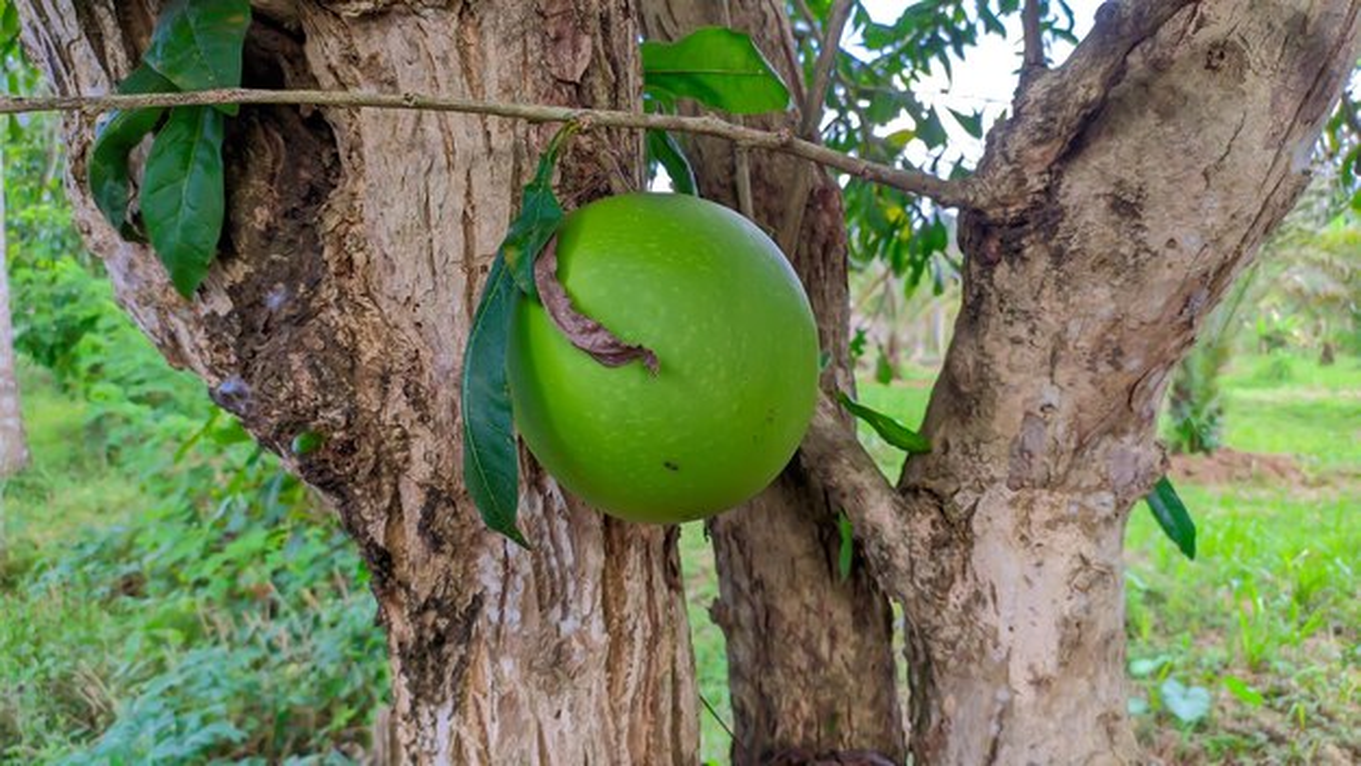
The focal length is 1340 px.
Operator: What would a ruler say the green leaf at pixel x=492, y=408 is, lengthwise? No need to be exact. Use a full sentence.
Robot: End to end, the green leaf at pixel x=492, y=408 spans about 14 cm.
Operator: What gripper opening do I need for the sunlit leaf at pixel x=185, y=194? No need to be exact. Use a full sentence.
Robot: The real-world width of the sunlit leaf at pixel x=185, y=194 is close to 5 cm.
Operator: Do you know how wide the green round fruit at pixel x=696, y=347 is? No need to be exact. Use a full sentence.
Robot: The green round fruit at pixel x=696, y=347 is roughly 17 cm across.
